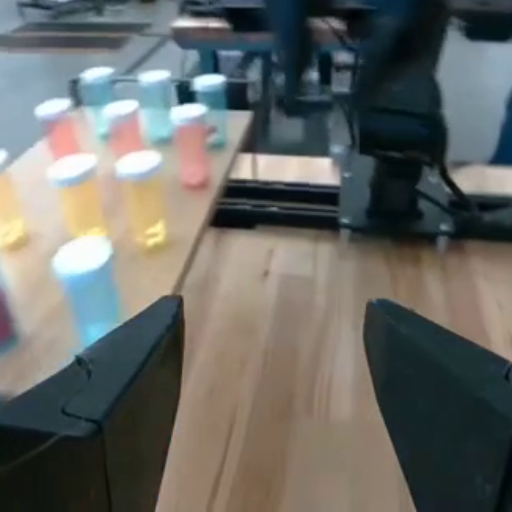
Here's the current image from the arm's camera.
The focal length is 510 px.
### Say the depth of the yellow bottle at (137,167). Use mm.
Close to 308 millimetres.

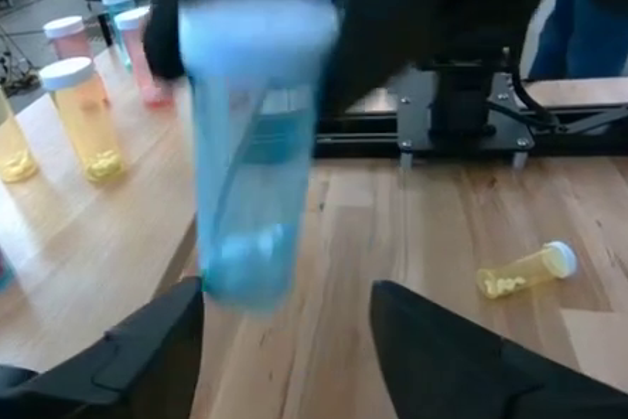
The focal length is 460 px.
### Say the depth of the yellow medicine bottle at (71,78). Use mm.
Close to 218 millimetres.

